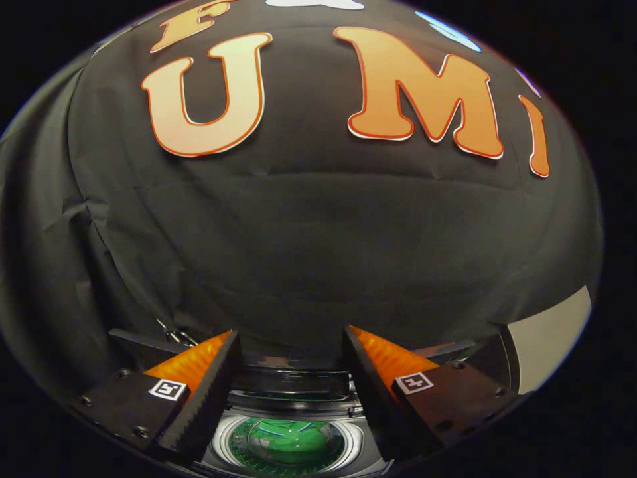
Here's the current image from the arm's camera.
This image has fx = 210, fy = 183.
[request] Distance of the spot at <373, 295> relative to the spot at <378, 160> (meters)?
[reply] 0.399 m
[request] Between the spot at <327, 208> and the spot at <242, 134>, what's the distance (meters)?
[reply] 0.240 m
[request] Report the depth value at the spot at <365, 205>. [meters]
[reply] 0.425 m
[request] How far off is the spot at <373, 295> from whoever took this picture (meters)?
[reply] 0.566 m
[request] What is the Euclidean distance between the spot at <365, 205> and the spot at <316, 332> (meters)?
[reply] 0.531 m
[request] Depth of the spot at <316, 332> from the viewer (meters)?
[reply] 0.687 m
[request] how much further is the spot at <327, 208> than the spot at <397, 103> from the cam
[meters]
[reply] 0.145 m
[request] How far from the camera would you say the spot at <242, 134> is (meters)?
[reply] 0.338 m
